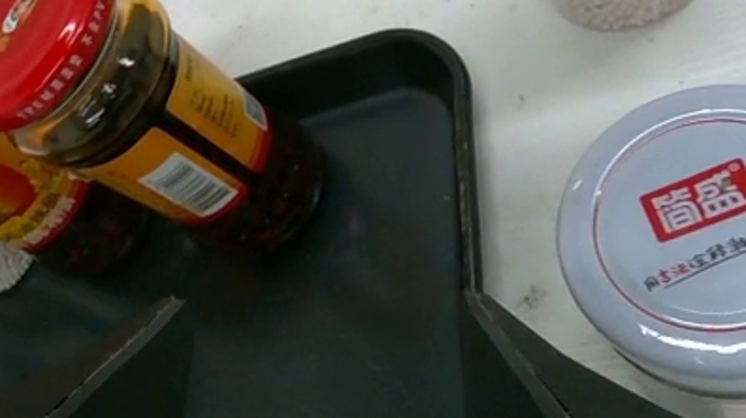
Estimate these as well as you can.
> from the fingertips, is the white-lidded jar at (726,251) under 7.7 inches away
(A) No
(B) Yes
B
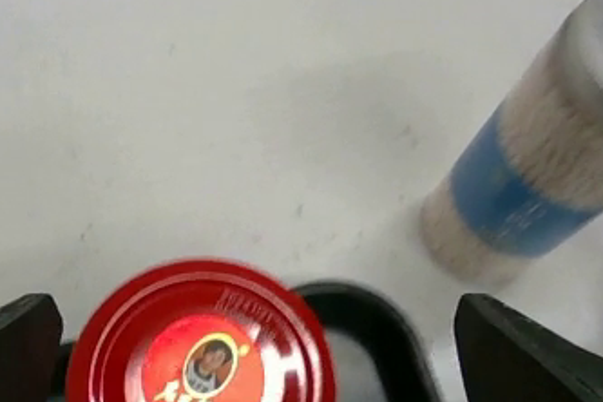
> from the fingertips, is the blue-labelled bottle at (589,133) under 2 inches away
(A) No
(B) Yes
A
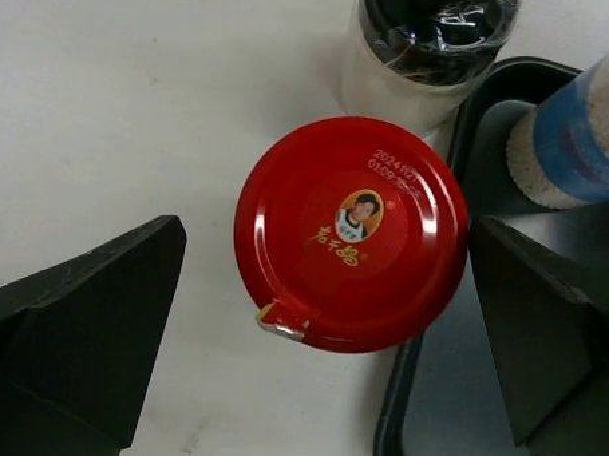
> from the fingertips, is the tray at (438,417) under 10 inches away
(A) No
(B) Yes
B
